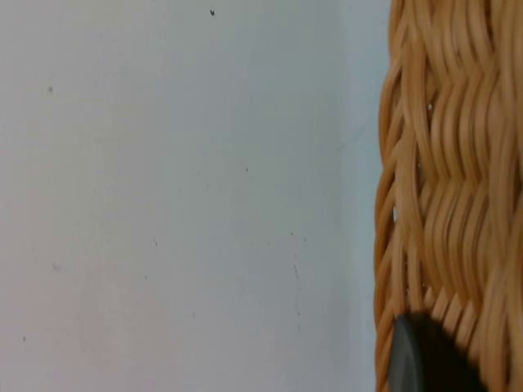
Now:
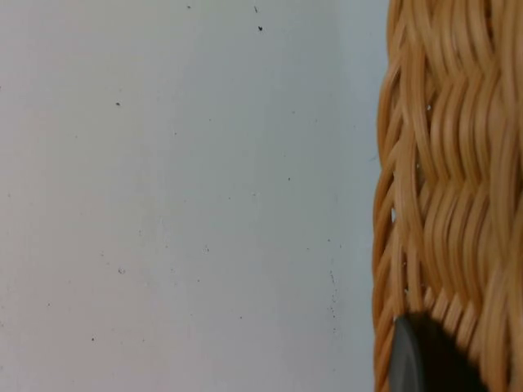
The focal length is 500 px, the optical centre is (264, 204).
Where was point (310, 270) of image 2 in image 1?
[275, 261]
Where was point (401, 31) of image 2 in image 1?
moved
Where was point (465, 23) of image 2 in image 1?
moved
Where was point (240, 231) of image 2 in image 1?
[196, 218]
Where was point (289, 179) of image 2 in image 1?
[252, 162]
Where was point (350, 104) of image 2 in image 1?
[319, 82]
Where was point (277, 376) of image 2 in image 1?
[237, 375]
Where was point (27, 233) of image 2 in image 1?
out of view
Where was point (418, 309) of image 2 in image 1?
on the gripper
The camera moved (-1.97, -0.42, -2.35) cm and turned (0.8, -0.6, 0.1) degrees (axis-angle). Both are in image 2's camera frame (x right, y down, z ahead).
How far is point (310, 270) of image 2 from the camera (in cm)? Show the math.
Same point in image 1: (275, 261)
Lens distortion: small
Corrected for the turn = (275, 261) rotated by (-0.8, 0.6, -0.1) degrees = (280, 268)
Parallax in x = 280 - 310 = -30 px
Pixels from centre = 280 - 264 = 16 px
Depth = (focal length × move right - pixels from centre × move ahead) / parallax = (500 × (-1.97) - 16 × (-2.35)) / (-30) = (-985 - (-37.6)) / (-30) = -947.4 / (-30) = 31.6 cm
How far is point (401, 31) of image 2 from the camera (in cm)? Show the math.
Same point in image 1: it moved, so can't triangulate
Estimated depth ≈ 11.8 cm
